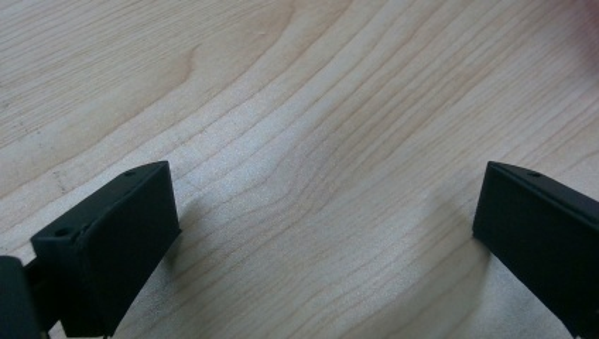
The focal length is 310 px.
From the viewpoint of this photo, the point at [67, 78] is 12 centimetres away.
From the viewpoint of this photo, the point at [373, 112] is 11 centimetres away.
From the viewpoint of this photo, the point at [202, 31] is 13 centimetres away.
From the viewpoint of this photo, the point at [543, 267] is 7 centimetres away.
